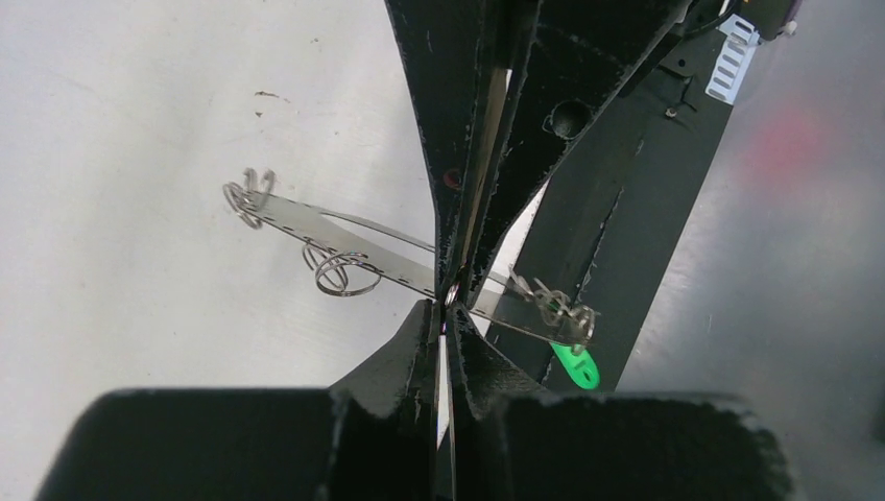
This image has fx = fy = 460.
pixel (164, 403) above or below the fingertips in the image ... below
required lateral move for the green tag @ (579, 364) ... right
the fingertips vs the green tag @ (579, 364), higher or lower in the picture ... higher
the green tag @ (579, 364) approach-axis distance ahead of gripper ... 9.6 centimetres
